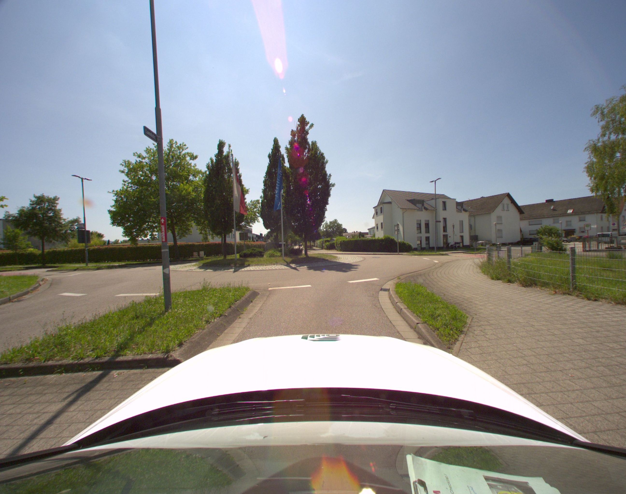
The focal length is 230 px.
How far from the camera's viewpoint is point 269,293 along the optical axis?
24.8ft

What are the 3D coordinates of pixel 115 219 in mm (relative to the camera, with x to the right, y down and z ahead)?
(-21788, -2732, 25217)

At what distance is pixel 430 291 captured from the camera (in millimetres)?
6737

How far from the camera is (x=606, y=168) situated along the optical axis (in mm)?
16493

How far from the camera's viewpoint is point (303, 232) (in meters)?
20.0

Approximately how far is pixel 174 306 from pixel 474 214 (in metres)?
58.9

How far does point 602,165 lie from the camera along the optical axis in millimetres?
16774

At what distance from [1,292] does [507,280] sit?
59.2 feet

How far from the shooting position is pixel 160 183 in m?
5.18

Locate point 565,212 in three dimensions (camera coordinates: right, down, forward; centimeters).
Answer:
(6565, -862, 6209)

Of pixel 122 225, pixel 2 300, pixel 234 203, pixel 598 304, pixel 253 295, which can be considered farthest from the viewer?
pixel 122 225

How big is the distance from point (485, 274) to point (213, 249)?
136 ft

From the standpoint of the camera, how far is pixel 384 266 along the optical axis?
1387 centimetres

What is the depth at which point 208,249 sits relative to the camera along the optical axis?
136 feet

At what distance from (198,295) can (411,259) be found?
16641 mm

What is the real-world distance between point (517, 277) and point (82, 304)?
13.1m

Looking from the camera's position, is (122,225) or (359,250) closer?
(122,225)

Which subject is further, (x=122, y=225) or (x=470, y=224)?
(x=470, y=224)

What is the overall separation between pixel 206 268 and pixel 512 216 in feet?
197

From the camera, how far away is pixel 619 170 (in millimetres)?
15362

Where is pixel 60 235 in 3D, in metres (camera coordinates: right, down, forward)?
(-30.15, -1.17, 27.52)

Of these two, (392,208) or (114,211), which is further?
(392,208)

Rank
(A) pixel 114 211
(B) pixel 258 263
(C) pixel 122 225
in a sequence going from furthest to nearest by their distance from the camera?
(A) pixel 114 211
(C) pixel 122 225
(B) pixel 258 263
